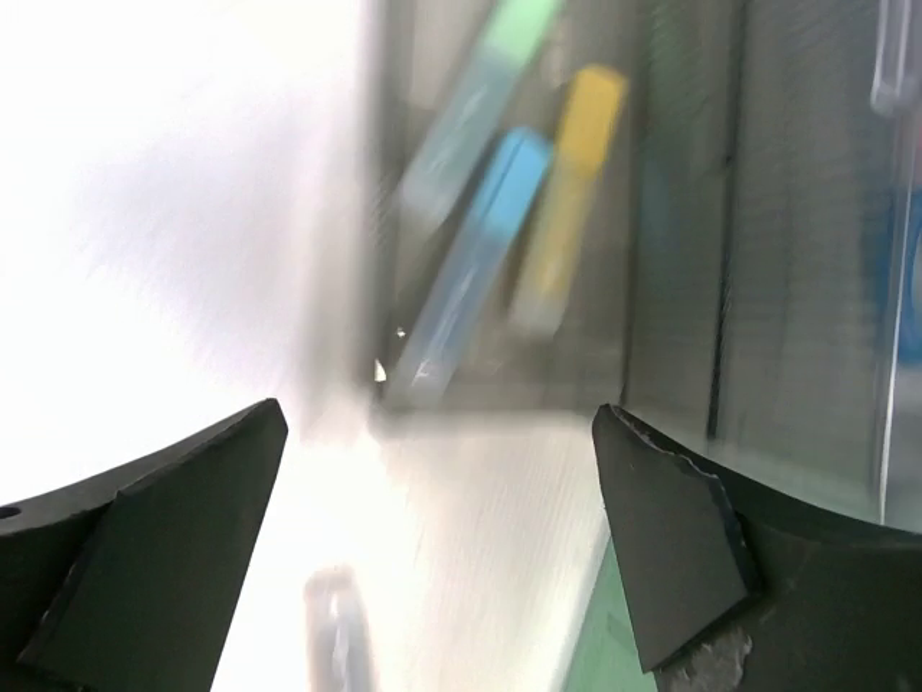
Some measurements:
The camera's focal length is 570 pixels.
the blue highlighter @ (476, 253) distance from lens (m): 0.247
the blue highlighter @ (476, 253) span across (m): 0.025
the blue highlighter @ (476, 253) major axis length (m): 0.130
